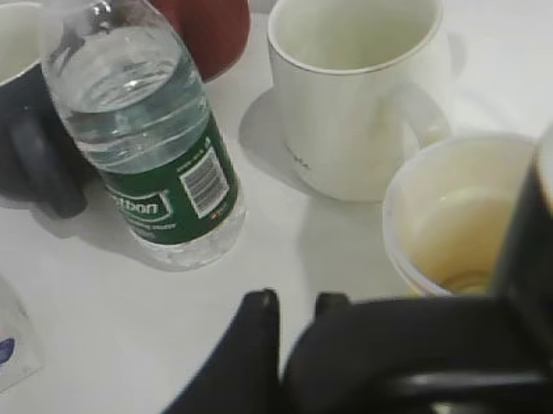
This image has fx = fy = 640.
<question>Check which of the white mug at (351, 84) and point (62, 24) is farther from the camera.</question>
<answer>The white mug at (351, 84)</answer>
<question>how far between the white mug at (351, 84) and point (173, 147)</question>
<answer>About 79 mm</answer>
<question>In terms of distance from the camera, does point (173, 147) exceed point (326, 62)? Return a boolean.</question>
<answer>False</answer>
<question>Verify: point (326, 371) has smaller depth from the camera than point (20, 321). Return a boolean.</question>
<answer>True</answer>
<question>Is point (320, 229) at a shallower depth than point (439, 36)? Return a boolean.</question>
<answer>False</answer>
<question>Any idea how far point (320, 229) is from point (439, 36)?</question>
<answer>About 110 mm</answer>
